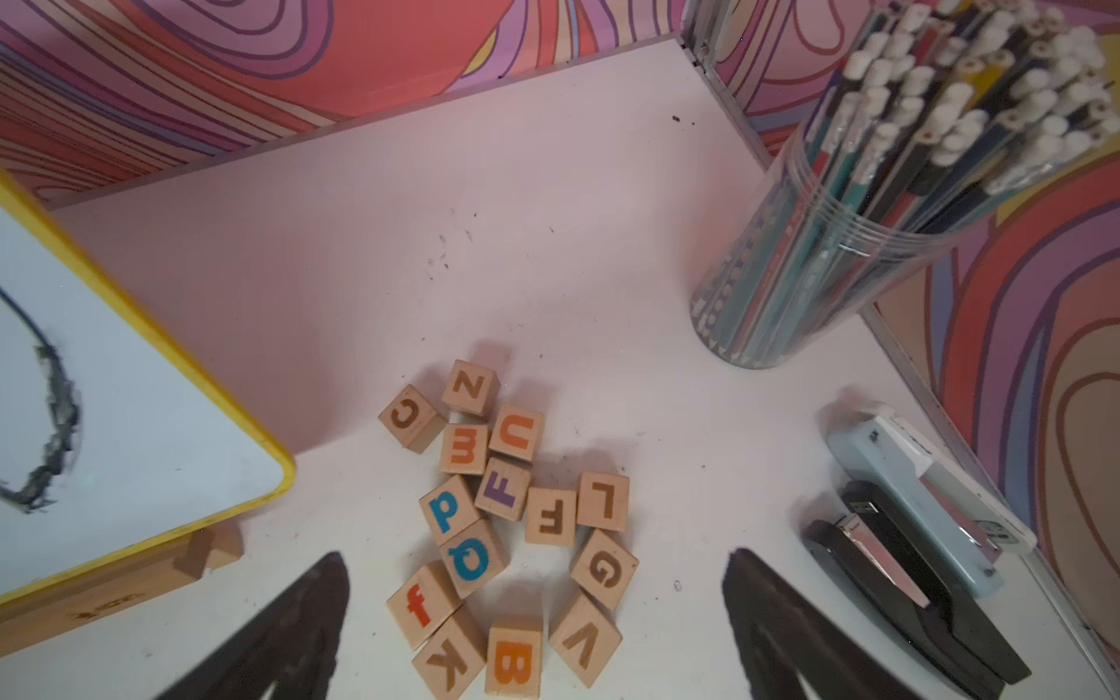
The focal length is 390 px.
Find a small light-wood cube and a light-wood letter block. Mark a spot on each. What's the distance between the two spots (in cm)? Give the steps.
Small light-wood cube: pixel (414, 421), depth ~ 26.5 cm
Light-wood letter block: pixel (585, 637), depth ~ 21.5 cm
Gap in the image plane ~ 15.0 cm
Depth gap = 26.5 - 21.5 = 5.0 cm
Straight-line distance = sqrt(gap in the image plane**2 + depth gap**2) = sqrt(15.0**2 + 5.0**2) = 15.8 cm
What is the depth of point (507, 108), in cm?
41.5
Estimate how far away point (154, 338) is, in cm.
16.9
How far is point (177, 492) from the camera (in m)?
0.215
